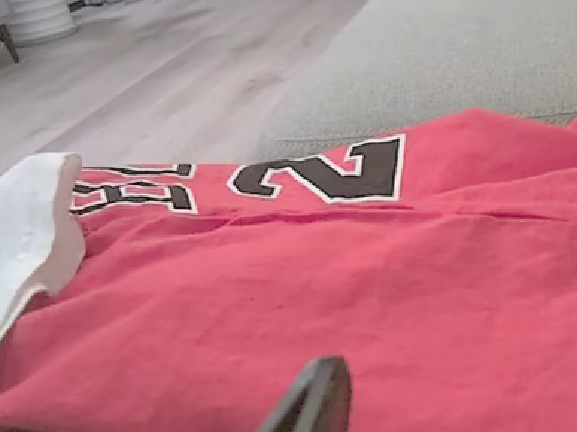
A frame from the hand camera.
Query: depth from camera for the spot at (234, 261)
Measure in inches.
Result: 9.7 in
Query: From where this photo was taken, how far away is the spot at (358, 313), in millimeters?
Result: 221 mm
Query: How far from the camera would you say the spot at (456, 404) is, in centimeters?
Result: 18.7 cm
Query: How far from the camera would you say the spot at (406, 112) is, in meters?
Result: 0.610 m
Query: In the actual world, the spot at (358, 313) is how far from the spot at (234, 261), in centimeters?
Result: 4.7 cm
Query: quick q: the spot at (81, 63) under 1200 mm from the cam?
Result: No
